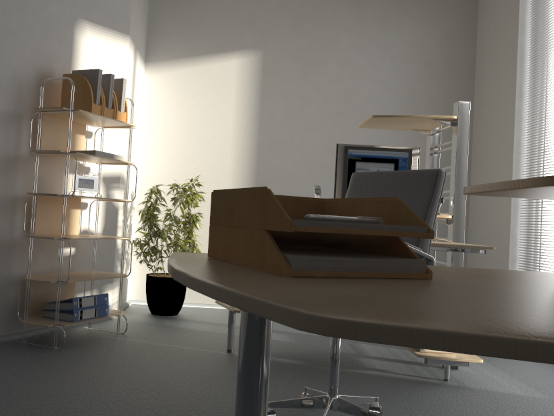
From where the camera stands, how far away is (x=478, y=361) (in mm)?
3145

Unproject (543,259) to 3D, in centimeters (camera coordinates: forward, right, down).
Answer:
(449, 198, 38)

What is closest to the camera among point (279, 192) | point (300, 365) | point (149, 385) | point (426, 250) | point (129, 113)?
point (426, 250)

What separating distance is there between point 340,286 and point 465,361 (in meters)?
2.73

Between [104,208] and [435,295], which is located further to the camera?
[104,208]

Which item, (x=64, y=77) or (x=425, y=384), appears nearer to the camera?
(x=425, y=384)

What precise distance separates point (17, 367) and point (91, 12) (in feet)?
7.94

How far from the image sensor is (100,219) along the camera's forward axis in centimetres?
422

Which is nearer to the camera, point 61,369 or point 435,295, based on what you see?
point 435,295

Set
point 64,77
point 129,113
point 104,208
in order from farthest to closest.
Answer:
point 129,113, point 104,208, point 64,77

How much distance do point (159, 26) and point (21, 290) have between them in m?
2.76

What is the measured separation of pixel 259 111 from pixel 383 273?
461 cm

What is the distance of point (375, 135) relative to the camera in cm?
538

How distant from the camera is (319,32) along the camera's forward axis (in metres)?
5.35

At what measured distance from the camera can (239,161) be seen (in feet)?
17.3

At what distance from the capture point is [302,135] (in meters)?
5.33

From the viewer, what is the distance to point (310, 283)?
687 millimetres

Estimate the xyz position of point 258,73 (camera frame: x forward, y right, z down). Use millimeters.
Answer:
(5302, -169, -1210)

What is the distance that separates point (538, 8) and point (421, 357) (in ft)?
9.68

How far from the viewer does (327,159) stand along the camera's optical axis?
17.5 ft

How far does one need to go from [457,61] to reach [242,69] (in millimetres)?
1968

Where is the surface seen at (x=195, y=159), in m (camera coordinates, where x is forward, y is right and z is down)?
(5.25, -0.73, -0.44)

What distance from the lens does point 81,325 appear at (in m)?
4.04
